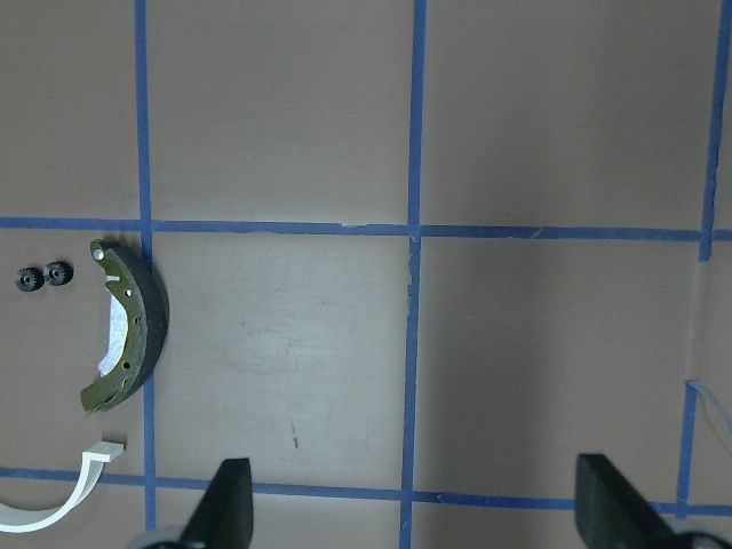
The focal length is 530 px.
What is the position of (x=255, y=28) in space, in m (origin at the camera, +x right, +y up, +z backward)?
(-0.097, 0.213, -0.453)

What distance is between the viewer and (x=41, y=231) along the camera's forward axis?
1.597 ft

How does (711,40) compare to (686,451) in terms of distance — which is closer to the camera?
(711,40)

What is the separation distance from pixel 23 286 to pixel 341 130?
322 millimetres

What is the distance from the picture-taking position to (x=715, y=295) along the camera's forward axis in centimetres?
44.7

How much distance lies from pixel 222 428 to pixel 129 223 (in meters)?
0.206

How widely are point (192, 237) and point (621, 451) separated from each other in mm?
425

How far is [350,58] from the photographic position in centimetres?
45.0

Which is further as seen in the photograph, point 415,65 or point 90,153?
point 90,153

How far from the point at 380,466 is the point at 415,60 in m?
0.359

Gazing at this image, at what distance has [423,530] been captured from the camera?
48.7 centimetres

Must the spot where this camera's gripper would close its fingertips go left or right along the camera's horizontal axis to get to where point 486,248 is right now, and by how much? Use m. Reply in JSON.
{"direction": "right", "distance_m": 0.089}

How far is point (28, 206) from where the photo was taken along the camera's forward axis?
1.592 ft

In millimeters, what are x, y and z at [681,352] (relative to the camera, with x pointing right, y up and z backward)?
(267, -65, -454)

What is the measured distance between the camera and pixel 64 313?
493 mm

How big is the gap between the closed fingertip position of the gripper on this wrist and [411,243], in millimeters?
315

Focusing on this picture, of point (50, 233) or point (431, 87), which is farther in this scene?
point (50, 233)

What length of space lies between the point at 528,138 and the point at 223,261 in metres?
0.286

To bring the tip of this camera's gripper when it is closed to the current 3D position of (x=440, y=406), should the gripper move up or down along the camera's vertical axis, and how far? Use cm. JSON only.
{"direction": "down", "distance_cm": 5.9}

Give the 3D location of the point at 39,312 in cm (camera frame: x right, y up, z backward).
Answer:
(-30.8, -3.4, -49.5)

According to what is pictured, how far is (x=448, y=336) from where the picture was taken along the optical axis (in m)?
0.468

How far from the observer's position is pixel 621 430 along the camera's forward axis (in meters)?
0.465

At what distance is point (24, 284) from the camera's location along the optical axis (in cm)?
48.4

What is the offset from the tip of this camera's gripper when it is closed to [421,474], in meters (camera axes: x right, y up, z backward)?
(0.035, -0.122, -0.322)

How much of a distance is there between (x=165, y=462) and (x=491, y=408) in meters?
0.308
